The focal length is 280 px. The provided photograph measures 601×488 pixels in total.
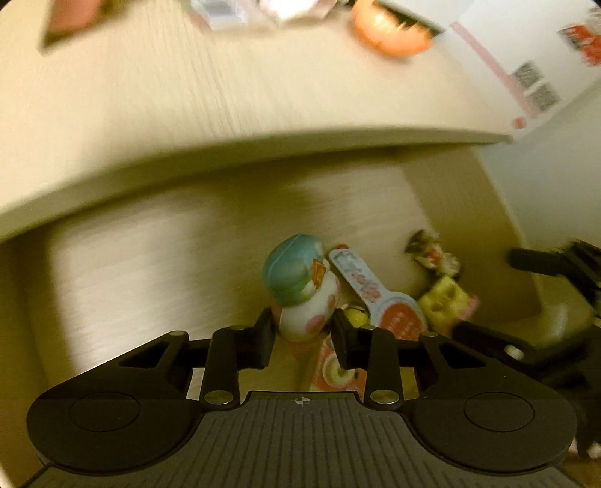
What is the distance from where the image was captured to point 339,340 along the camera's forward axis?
11.5cm

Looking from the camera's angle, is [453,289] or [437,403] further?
[453,289]

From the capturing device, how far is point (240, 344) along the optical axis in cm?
9.7

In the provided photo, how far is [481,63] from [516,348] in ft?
0.926

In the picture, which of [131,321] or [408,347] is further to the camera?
[131,321]

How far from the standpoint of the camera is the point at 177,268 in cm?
17.4

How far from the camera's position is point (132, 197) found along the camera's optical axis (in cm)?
17.2

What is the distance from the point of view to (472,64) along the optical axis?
0.719 ft

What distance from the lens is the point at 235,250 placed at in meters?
0.195

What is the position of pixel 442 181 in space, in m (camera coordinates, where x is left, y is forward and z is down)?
(-0.148, 0.277, -0.079)

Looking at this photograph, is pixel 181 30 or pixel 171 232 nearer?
pixel 181 30

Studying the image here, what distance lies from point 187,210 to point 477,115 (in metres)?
0.243

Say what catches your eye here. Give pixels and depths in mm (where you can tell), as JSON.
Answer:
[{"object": "pink-and-white toy", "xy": [306, 300], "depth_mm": 125}, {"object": "small yellow bell", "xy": [355, 314]}, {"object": "round flat toy", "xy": [338, 370]}]

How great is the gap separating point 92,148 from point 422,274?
0.901 ft

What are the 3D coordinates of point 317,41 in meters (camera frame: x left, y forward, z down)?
(-0.007, 0.123, -0.116)

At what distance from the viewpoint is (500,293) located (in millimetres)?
253

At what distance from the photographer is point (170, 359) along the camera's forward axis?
0.075m

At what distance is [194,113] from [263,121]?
0.95 inches
